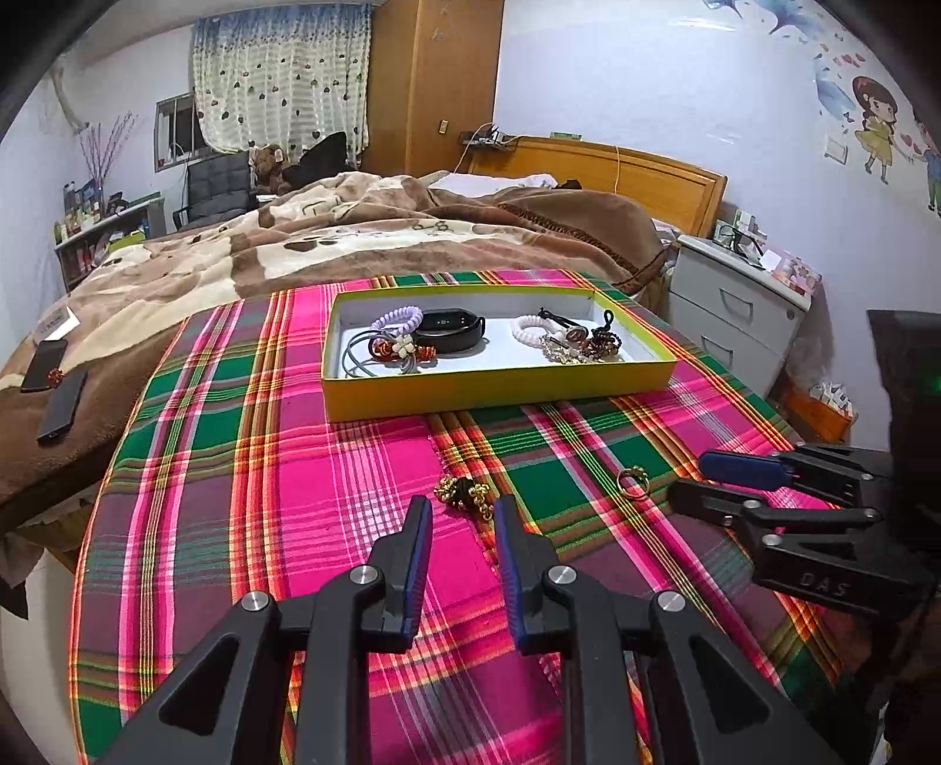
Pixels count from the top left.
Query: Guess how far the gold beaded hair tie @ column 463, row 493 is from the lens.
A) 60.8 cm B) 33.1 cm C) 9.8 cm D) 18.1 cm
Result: D
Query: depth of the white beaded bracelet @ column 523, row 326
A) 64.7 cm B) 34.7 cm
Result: B
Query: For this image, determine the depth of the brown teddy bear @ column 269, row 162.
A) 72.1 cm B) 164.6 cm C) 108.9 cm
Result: B
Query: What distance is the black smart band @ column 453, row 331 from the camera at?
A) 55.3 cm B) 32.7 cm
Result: B
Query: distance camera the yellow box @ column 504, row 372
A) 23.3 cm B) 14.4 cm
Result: A
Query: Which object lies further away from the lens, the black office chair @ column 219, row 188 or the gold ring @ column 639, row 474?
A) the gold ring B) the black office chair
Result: B
